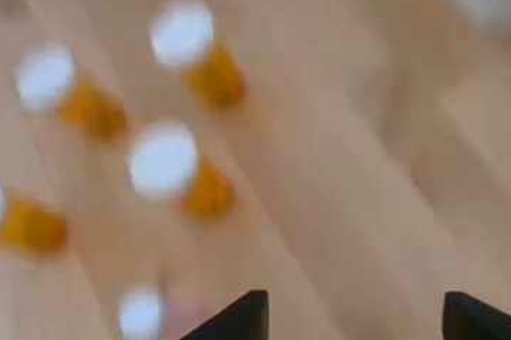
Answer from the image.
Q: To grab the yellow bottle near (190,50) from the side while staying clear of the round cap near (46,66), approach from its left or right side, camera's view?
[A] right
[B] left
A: A
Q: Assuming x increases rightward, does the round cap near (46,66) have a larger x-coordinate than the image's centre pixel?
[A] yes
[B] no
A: B
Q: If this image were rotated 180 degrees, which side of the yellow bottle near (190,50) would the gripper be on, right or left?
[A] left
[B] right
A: A
